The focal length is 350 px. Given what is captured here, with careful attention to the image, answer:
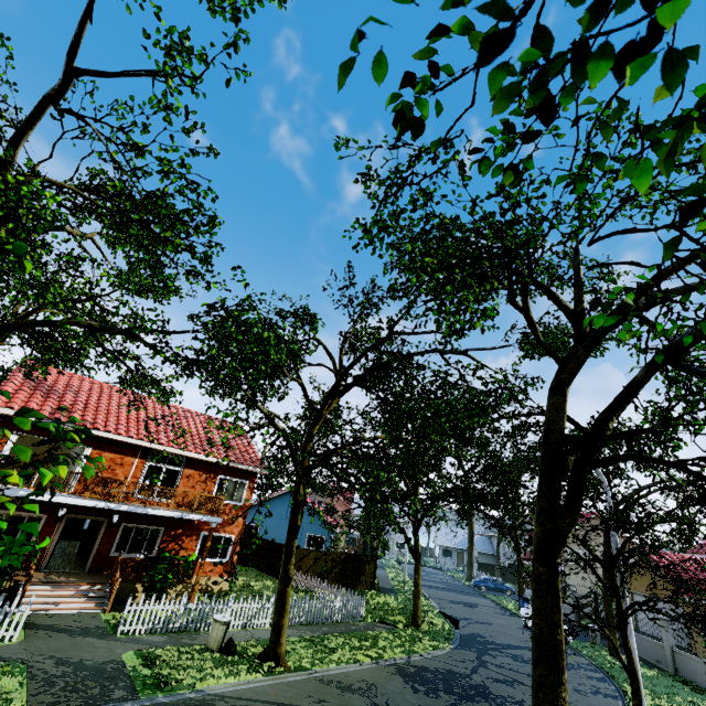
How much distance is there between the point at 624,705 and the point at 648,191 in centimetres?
1875

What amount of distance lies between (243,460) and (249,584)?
8.49 meters

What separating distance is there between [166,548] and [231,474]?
4716mm

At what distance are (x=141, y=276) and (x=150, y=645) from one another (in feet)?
40.3

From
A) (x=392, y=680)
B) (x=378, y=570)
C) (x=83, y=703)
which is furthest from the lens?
(x=378, y=570)

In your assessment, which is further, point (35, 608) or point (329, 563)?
point (329, 563)

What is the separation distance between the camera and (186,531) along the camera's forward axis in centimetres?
1898

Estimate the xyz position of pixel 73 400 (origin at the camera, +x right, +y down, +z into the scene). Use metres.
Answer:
(-14.37, 2.47, 18.14)

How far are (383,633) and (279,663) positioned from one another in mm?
7480

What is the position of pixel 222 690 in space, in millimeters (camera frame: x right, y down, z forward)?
(-3723, 9599, 10055)

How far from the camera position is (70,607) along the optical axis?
13305mm

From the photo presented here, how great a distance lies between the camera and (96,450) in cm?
1712

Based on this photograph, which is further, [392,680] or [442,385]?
[392,680]

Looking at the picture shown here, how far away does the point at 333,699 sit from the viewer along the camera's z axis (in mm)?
10469

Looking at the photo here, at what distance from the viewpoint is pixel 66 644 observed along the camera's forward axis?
35.7ft

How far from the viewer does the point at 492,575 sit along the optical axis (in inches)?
2057

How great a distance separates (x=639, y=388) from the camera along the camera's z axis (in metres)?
5.01

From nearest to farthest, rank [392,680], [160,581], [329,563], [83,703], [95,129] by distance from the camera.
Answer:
[95,129] < [83,703] < [392,680] < [160,581] < [329,563]

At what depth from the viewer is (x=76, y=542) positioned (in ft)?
75.3

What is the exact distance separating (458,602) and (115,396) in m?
31.1

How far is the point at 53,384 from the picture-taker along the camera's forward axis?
18688mm

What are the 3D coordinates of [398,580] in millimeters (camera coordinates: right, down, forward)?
(4713, 23453, 36344)

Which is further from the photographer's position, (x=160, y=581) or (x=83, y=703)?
(x=160, y=581)
